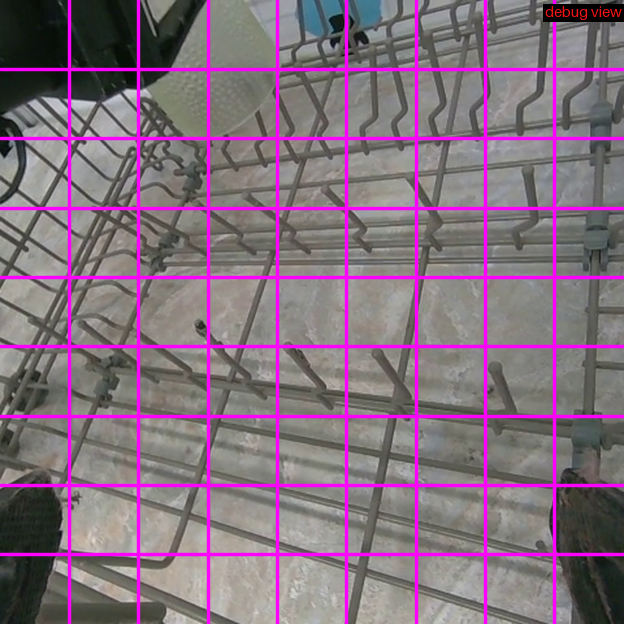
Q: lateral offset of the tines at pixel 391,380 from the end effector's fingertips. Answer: Right by 0.05 m.
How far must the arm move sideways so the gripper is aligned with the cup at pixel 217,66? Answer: Left by 0.05 m.
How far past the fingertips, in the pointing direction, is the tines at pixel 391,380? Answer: Approximately 0.17 m.
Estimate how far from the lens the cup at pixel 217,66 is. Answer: Approximately 0.28 m.
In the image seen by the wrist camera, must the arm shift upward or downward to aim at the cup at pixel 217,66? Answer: Up.
